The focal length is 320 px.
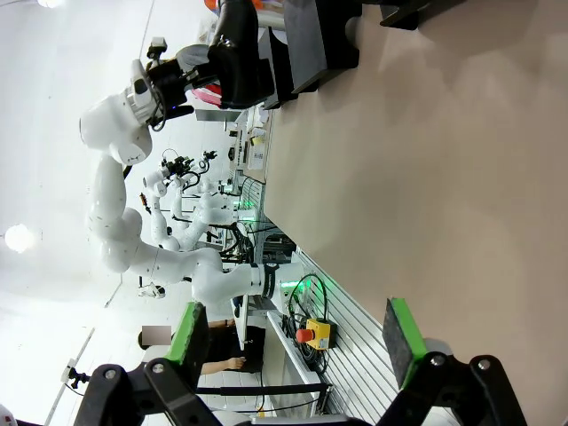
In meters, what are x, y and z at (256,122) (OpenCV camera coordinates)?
(-0.208, -0.721, 2.330)

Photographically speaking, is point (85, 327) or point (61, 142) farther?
point (61, 142)

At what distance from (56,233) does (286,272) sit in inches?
199.52

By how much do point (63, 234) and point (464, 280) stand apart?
5.714 m

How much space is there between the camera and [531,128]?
20.9 centimetres

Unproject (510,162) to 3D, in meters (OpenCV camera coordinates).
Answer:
(0.201, -0.050, 0.233)

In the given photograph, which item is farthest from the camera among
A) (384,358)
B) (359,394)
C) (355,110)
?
(359,394)

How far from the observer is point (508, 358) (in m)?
0.210

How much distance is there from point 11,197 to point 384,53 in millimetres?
6089

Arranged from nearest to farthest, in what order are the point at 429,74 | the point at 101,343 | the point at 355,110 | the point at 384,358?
the point at 429,74 < the point at 355,110 < the point at 384,358 < the point at 101,343

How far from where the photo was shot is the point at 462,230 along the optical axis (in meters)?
0.291

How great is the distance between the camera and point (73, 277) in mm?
4572

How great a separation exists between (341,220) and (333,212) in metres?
0.041

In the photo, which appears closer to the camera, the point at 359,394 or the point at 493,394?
the point at 493,394

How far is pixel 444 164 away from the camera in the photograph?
0.324 m

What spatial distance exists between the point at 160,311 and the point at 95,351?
4.136ft

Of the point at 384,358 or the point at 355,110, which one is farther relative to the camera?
the point at 384,358

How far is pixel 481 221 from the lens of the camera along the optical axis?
0.879 feet

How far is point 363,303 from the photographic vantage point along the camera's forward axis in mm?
470

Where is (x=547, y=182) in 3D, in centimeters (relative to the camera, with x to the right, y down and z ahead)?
(21.0, -3.0, 19.5)

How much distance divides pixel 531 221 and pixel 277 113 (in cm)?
107.0

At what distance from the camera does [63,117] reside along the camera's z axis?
4304 millimetres

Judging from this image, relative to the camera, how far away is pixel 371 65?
1.617 ft
